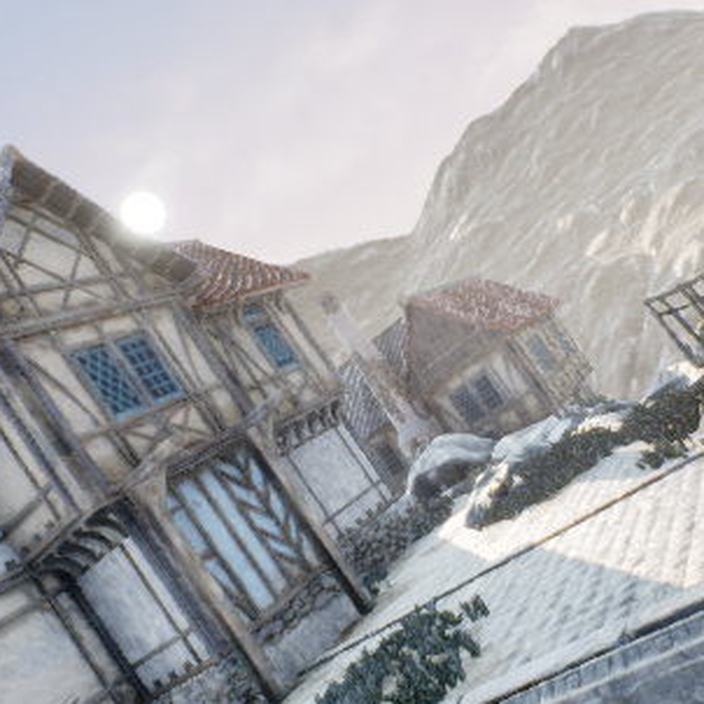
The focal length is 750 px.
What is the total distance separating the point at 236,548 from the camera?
12695mm

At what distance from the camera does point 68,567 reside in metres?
12.6

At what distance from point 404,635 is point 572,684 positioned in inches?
198

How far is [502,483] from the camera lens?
44.3 feet

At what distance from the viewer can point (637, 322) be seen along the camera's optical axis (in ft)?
181

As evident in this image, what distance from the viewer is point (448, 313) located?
82.0 ft

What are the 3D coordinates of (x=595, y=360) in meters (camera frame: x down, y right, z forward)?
(0.74, 18.51, 54.98)

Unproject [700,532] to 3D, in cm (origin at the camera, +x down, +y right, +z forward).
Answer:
(161, 308, 626)

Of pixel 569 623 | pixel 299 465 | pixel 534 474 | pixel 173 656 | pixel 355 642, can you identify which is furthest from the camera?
pixel 299 465

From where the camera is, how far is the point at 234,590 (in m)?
12.2

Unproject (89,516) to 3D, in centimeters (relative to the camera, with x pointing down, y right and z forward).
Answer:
(251, -390, 1147)

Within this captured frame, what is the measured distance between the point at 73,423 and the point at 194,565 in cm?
289

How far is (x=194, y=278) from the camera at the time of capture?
14.9m

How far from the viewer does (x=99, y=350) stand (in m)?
13.0

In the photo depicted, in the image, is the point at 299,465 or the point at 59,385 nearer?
the point at 59,385

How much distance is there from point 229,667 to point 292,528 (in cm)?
299

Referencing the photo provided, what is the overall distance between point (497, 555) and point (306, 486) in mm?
7003

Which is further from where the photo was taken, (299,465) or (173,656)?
(299,465)

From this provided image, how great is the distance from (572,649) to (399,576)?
364 inches

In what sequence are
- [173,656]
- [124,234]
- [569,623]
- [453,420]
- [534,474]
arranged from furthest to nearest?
[453,420] > [124,234] > [534,474] > [173,656] > [569,623]

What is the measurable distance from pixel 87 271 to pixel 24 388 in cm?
294

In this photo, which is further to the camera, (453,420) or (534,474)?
(453,420)

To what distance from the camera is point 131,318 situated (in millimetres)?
13868
